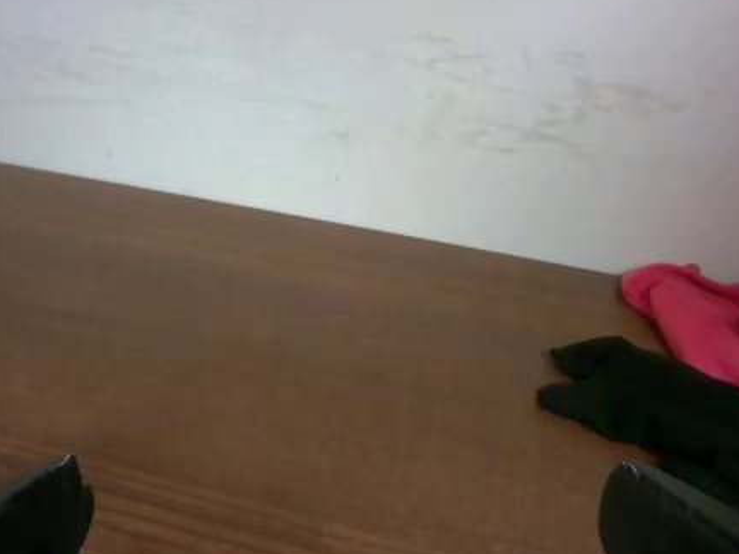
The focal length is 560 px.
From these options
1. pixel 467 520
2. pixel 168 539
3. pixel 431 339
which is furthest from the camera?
pixel 431 339

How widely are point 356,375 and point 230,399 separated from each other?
92 mm

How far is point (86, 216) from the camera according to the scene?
553mm

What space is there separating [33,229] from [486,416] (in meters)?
0.442

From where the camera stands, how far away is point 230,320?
433mm

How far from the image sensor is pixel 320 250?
56.9 centimetres

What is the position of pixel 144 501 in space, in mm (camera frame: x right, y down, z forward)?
(-116, 116, 279)

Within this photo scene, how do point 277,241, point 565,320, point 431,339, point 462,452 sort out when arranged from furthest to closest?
point 277,241 > point 565,320 > point 431,339 > point 462,452

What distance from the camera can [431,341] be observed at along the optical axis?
1.491 ft

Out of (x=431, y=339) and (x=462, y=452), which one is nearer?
(x=462, y=452)

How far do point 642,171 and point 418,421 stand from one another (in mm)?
384

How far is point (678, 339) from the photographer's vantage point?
49.9 centimetres

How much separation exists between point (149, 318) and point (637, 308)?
1.506ft

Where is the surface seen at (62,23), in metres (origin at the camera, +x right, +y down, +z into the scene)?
(-0.319, -0.264, 0.560)

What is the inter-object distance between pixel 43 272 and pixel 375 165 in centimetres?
33.8

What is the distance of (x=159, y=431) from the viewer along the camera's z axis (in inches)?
12.68

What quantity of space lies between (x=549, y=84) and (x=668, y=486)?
0.534m

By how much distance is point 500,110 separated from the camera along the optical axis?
0.565 metres

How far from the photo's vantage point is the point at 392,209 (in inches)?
24.52

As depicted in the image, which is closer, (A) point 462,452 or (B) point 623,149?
(A) point 462,452

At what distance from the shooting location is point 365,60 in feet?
1.819

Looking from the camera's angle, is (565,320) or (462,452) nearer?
(462,452)

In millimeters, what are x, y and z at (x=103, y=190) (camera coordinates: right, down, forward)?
(-302, -98, 615)
